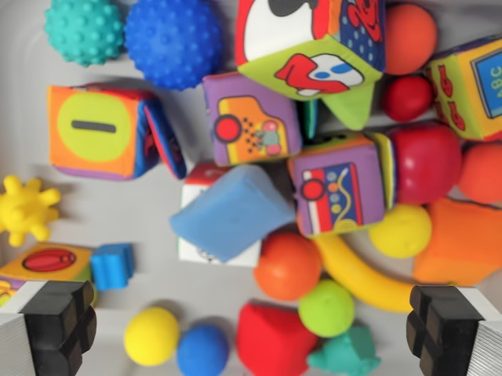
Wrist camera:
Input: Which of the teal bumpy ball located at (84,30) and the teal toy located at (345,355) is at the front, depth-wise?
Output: teal bumpy ball
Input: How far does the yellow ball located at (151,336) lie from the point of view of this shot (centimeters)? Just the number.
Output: 43.7
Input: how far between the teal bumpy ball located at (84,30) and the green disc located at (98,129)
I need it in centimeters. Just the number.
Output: 8.7
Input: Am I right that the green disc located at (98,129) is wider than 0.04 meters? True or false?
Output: true
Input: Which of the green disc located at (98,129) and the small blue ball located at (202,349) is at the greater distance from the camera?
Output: small blue ball
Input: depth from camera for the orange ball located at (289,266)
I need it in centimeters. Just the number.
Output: 39.7
